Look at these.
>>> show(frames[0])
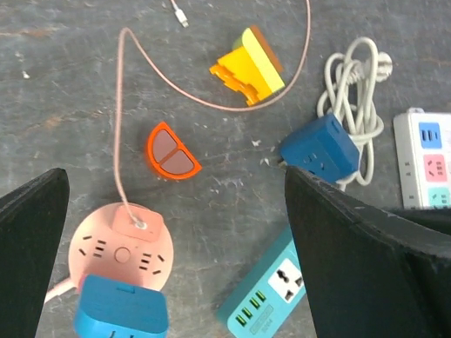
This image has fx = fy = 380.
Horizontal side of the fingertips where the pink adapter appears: left
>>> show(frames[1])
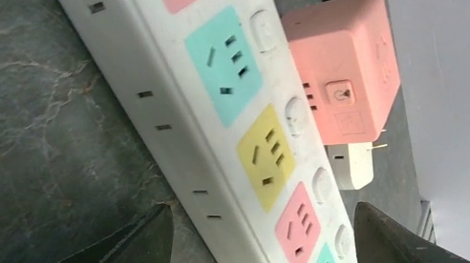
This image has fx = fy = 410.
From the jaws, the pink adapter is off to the right as seen in the photo.
